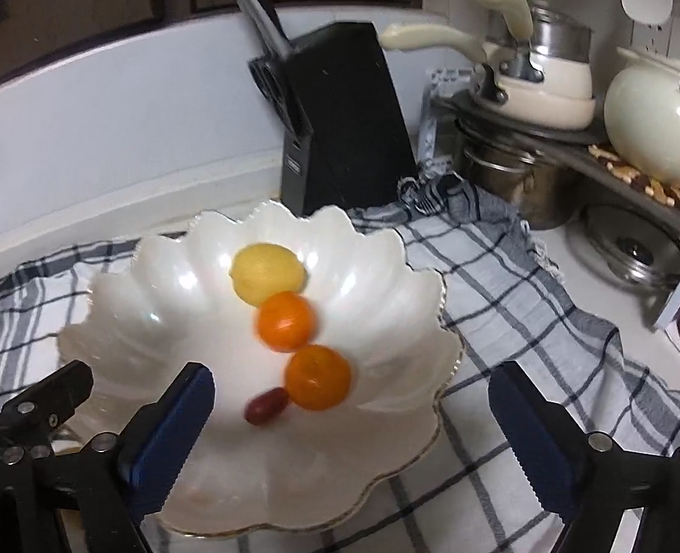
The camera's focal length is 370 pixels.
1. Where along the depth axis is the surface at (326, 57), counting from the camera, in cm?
About 31.3 cm.
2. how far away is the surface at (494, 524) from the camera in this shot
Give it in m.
About 0.179 m.
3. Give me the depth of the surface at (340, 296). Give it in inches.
About 12.6 in.
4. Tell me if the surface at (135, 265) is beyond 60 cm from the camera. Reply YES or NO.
NO.
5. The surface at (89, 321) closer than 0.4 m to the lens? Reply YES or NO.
YES.
